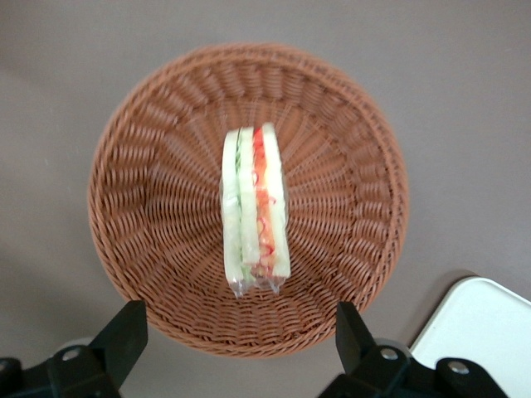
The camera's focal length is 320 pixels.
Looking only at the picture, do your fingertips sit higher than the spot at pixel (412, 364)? Yes.
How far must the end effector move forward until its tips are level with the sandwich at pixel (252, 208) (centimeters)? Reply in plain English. Still 7.2 cm.
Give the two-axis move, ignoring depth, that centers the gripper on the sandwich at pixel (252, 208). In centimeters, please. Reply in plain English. 0.2 cm right and 3.7 cm up should do it.
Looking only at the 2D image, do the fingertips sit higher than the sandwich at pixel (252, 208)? No.
